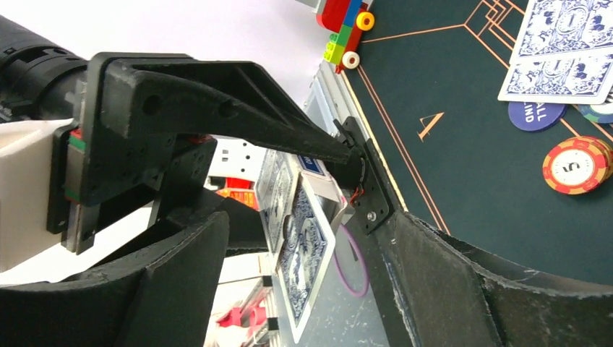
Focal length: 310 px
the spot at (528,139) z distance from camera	0.28 m.
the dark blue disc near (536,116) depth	0.27 m.
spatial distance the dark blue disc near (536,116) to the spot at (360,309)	0.35 m.
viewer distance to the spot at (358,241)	0.49 m.
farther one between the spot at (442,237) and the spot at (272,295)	The spot at (272,295).
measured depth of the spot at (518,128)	0.29 m.
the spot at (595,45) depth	0.23 m.
